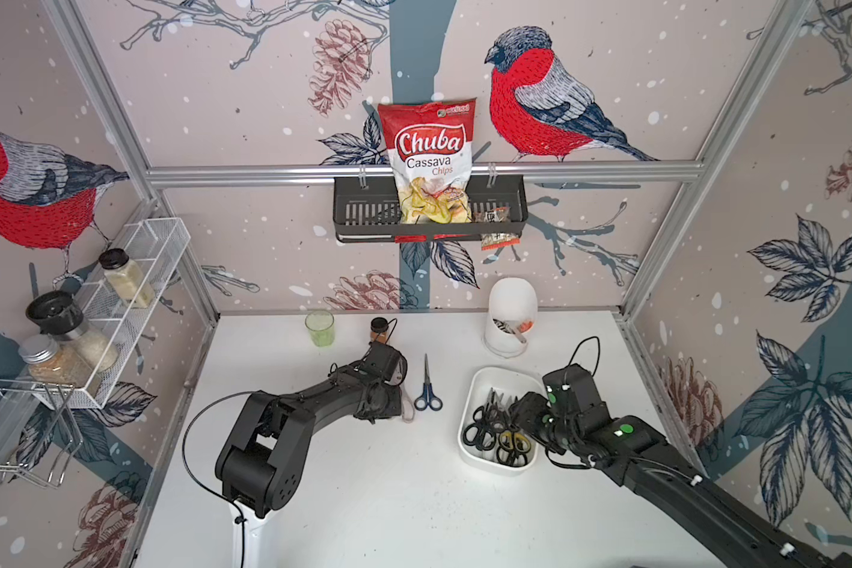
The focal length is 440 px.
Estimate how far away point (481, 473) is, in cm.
91.6
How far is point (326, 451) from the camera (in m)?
0.97
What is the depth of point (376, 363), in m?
0.81
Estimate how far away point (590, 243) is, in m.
1.15
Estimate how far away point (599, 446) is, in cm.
56.5
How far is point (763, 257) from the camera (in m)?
0.81
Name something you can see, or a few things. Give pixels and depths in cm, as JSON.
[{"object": "blue handled scissors", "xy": [428, 399], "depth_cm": 104.0}, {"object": "small snack packet", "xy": [487, 240], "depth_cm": 90.9}, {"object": "red Chuba chips bag", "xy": [430, 147], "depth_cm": 82.4}, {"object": "white wire spice shelf", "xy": [133, 269], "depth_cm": 75.9}, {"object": "spice jar silver lid", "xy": [74, 372], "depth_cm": 63.5}, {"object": "spice jar black lid", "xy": [121, 271], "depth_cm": 73.9}]
